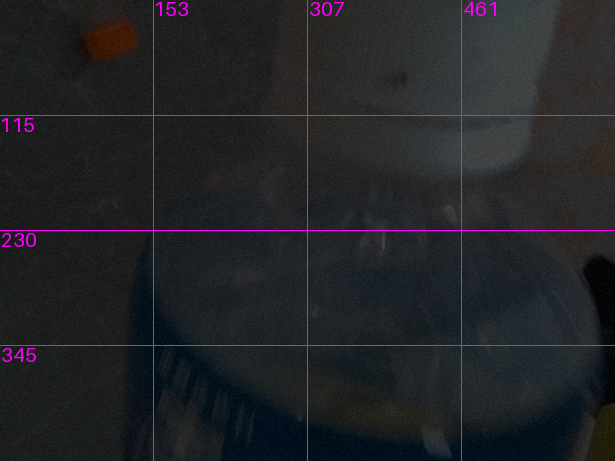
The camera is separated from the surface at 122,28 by 37 cm.
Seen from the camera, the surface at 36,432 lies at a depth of 31 cm.
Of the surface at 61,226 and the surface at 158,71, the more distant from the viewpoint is the surface at 158,71.
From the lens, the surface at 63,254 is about 35 cm away.
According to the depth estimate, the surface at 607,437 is 9 cm from the camera.
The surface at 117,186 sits 39 cm from the camera.
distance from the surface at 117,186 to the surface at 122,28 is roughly 10 cm
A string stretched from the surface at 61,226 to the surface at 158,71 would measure 15 cm.
